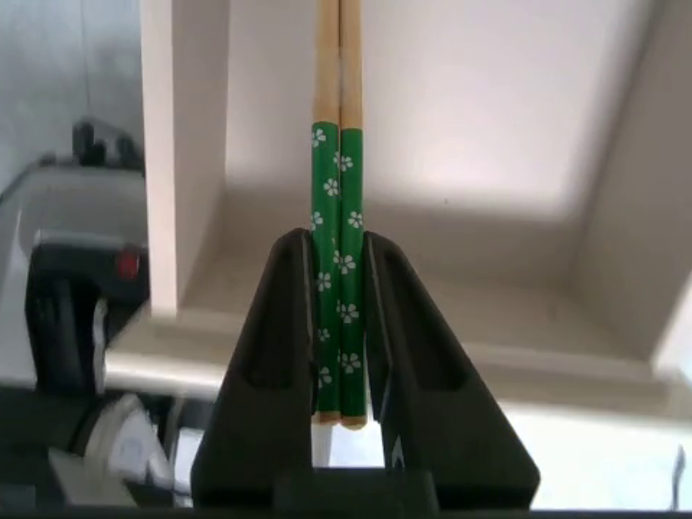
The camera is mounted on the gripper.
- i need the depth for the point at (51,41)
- ~69.0 cm
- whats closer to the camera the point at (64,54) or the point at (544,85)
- The point at (544,85)
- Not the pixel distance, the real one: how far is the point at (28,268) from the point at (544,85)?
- ~66.7 cm
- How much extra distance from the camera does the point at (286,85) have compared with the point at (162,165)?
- ~8.9 cm
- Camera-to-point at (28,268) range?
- ~62.2 cm
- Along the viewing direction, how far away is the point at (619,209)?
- ~40.0 cm
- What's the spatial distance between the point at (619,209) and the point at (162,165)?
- ~35.5 cm
